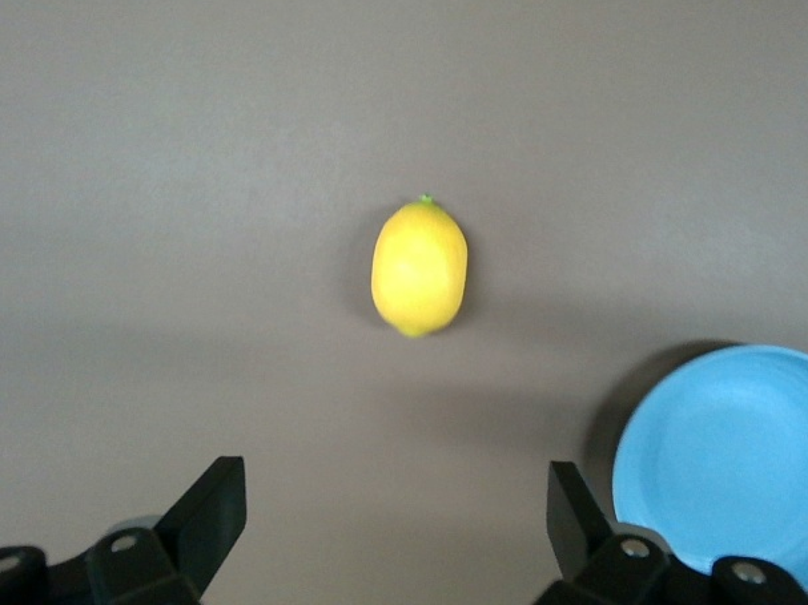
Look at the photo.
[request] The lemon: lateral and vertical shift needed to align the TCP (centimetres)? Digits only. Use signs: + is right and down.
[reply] (0.5, -7.6)
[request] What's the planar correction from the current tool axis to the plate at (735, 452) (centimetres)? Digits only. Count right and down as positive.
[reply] (23.8, 7.7)
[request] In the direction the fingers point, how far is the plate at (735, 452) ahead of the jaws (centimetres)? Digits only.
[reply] 21.2
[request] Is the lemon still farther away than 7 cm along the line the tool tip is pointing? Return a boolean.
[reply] True
